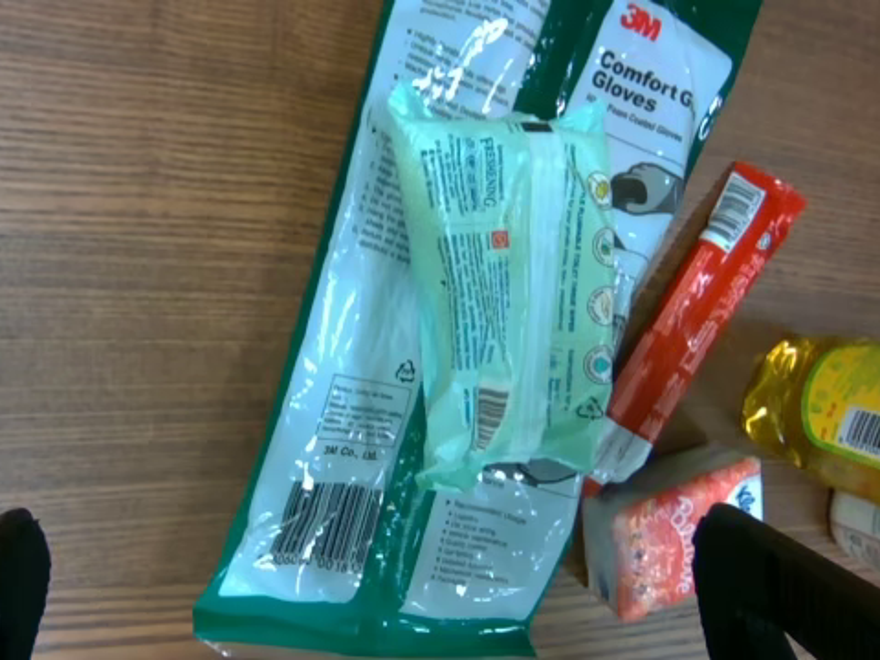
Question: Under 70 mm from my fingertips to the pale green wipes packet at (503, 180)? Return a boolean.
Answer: false

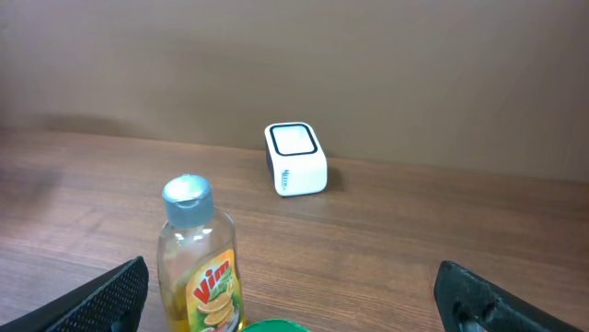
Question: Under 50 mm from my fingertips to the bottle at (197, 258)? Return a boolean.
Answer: false

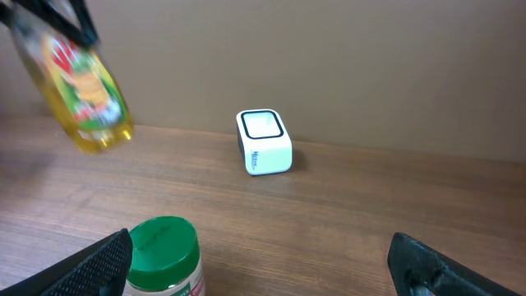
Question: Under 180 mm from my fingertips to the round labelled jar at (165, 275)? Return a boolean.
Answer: true

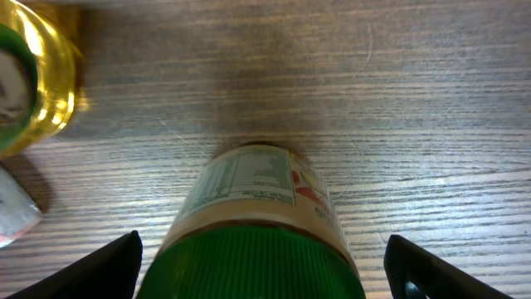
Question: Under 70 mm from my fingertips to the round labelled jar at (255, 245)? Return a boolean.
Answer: true

